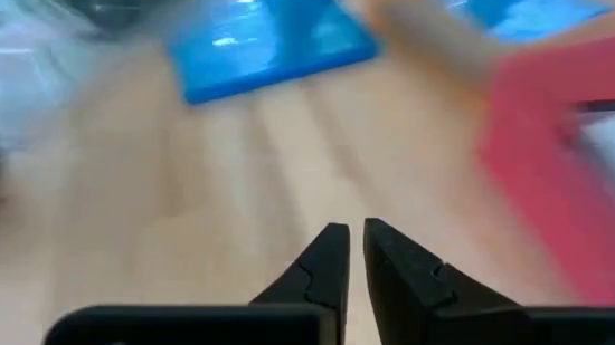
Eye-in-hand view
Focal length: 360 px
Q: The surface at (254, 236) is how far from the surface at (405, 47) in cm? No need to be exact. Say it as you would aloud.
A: twenty-three centimetres
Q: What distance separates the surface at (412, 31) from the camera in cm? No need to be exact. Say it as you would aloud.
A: thirty-six centimetres
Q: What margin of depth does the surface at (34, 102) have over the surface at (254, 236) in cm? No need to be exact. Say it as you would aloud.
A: eight centimetres
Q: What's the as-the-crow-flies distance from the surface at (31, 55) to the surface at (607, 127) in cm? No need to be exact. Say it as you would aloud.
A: forty-seven centimetres
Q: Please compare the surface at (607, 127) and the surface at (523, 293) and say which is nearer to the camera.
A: the surface at (523, 293)
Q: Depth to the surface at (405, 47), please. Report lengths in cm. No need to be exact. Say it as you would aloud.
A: thirty-four centimetres
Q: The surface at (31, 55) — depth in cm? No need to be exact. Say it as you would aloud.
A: thirty-four centimetres
